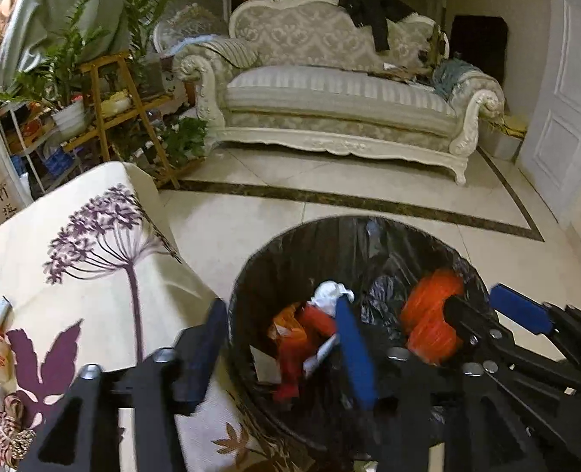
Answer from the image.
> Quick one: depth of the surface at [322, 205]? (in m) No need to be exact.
1.2 meters
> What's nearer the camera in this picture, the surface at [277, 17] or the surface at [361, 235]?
the surface at [361, 235]
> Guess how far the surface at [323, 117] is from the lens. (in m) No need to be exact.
1.3 meters
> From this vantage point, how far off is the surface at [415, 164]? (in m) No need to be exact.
1.5 meters
